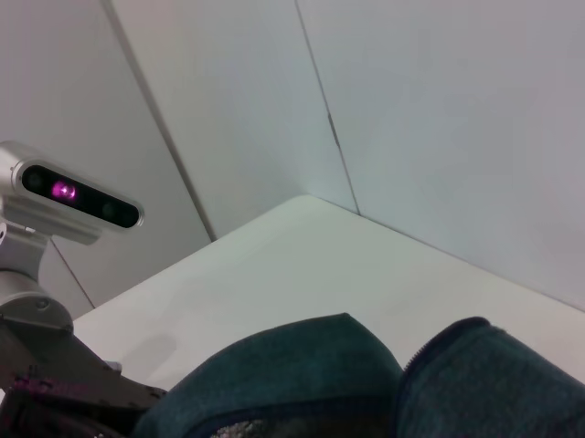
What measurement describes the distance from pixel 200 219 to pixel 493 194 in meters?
1.002

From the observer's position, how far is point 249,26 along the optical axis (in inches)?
27.37

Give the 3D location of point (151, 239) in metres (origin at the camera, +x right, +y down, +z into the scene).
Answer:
(-0.363, 0.047, 1.368)

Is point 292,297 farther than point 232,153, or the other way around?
point 232,153

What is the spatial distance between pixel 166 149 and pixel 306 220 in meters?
0.598

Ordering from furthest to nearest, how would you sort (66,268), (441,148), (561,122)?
1. (66,268)
2. (441,148)
3. (561,122)

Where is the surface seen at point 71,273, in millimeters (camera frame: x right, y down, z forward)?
(-534, 124, 1313)

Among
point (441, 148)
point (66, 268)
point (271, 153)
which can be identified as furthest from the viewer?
point (66, 268)

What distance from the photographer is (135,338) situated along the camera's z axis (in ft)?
2.317

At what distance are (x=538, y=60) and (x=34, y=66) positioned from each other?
1039 mm

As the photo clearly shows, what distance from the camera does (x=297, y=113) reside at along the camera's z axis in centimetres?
71.6

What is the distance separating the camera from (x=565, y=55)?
35.7 cm

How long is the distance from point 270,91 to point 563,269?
43.5 cm

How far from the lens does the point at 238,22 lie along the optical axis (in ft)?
2.340

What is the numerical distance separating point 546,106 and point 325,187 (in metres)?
0.419

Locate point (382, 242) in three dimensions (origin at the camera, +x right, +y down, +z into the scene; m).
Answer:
(0.106, 0.027, 0.701)

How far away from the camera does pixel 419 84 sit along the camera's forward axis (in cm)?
48.4

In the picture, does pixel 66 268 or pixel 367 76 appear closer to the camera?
pixel 367 76

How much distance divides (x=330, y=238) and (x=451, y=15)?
39.5 centimetres

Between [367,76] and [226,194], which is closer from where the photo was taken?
[367,76]

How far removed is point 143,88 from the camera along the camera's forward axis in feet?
4.027

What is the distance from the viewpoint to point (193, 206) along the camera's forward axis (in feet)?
4.524

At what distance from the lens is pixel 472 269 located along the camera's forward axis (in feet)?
1.895
